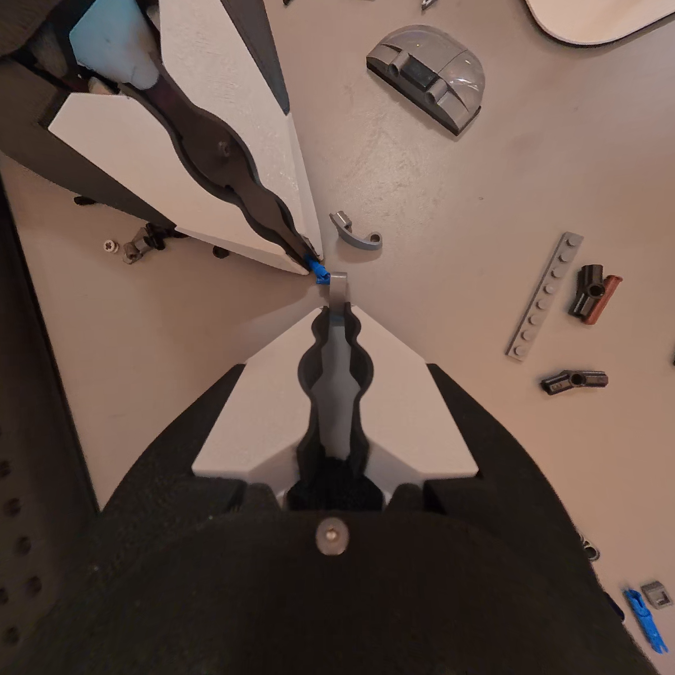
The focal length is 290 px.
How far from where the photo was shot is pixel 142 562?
46mm

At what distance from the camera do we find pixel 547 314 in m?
0.14

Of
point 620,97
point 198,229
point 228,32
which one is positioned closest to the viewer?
point 228,32

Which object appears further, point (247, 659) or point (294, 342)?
point (294, 342)

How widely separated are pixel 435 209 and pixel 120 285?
191 mm

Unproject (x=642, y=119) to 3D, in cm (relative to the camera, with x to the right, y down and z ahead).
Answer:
(14.3, -10.2, 13.6)

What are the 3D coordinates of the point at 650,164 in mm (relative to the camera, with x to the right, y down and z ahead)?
(145, -80, 135)

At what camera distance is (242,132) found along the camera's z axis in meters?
0.10

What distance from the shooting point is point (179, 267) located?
173 mm

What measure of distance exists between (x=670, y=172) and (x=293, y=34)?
206mm

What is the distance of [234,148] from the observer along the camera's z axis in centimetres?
16.9

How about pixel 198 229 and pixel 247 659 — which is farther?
pixel 198 229

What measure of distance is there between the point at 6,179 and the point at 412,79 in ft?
0.88

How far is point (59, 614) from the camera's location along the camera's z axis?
4.4cm

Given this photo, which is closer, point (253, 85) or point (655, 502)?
point (253, 85)

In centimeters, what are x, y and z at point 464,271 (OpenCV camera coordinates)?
(6.4, -3.4, 14.7)

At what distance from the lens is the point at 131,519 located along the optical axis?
0.179 ft

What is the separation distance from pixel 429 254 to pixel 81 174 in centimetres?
14.4

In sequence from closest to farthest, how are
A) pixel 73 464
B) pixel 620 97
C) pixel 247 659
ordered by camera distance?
pixel 247 659 → pixel 620 97 → pixel 73 464

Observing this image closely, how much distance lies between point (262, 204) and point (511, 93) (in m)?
0.14

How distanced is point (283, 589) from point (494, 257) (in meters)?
0.15

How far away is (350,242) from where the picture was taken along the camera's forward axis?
0.500 feet

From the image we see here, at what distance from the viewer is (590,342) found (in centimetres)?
13.7
